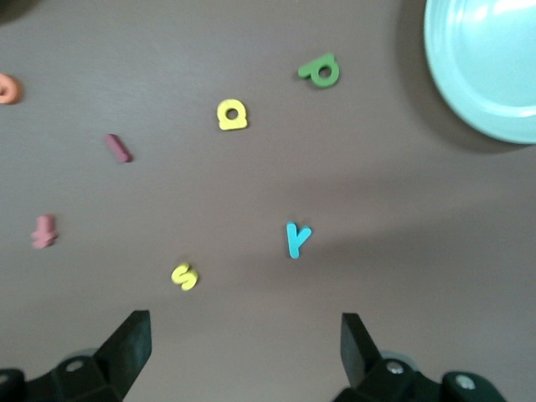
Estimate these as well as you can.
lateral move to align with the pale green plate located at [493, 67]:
right 202 millimeters
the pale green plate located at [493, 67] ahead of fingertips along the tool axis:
127 millimeters
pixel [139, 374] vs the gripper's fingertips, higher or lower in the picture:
lower
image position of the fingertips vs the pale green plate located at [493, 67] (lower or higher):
lower
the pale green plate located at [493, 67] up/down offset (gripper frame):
up 161 millimeters
